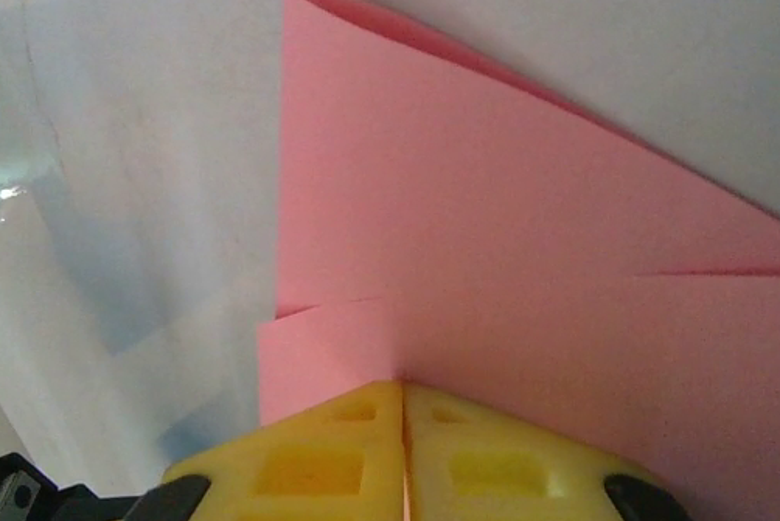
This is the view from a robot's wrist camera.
the paper @ (755, 391) left/right of gripper: right
Up or down in image to aim the fingers at the paper @ (755, 391): up
